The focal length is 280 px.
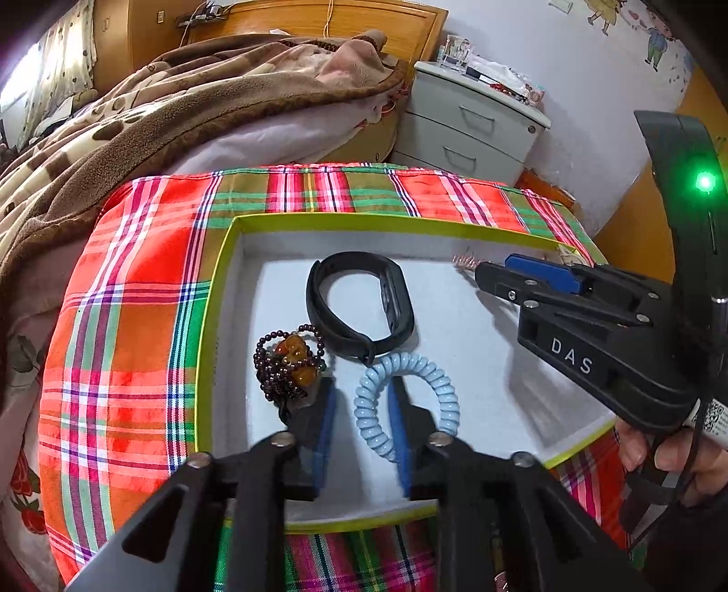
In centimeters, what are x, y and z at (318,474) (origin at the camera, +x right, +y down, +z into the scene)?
(-1.2, 4.7, 7.2)

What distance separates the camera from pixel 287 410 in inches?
4.55

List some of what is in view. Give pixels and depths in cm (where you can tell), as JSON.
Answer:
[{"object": "black wristband", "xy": [359, 305], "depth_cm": 15.8}, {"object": "light blue coil hair tie", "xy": [409, 401]}, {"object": "amber charm", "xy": [291, 359], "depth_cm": 11.4}, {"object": "brown blanket", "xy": [159, 119], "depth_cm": 23.4}, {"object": "plaid cloth", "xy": [136, 318], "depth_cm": 12.5}]

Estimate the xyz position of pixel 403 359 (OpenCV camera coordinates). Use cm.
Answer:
(2.2, 2.3, 13.8)

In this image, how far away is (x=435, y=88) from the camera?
0.56m

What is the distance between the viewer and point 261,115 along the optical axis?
323 mm

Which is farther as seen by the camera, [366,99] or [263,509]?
[366,99]

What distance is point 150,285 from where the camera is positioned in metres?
0.14

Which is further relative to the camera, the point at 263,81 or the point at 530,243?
the point at 263,81

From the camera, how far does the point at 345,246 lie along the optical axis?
0.17 metres

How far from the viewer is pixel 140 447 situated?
0.308ft

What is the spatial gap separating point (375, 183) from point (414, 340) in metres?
0.15

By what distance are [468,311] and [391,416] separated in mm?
93

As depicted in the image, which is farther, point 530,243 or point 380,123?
point 380,123

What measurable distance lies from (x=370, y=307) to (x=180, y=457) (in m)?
0.13

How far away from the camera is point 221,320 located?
0.12 m

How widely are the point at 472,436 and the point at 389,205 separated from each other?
172 millimetres

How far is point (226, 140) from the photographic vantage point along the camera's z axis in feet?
0.98
